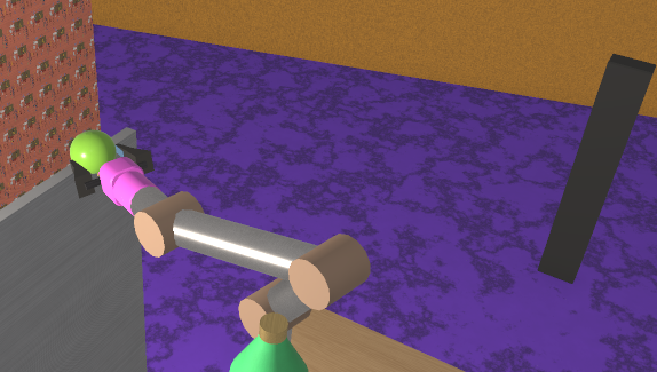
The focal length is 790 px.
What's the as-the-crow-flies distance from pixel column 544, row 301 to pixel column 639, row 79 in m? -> approximately 0.72 m
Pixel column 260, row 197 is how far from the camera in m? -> approximately 2.72 m
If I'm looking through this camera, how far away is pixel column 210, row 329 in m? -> approximately 2.19 m
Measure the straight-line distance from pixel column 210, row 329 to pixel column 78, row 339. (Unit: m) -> approximately 0.83 m
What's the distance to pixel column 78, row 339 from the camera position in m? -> approximately 1.38 m
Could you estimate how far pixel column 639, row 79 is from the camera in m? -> approximately 2.12 m
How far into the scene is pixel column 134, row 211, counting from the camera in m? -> approximately 1.04 m
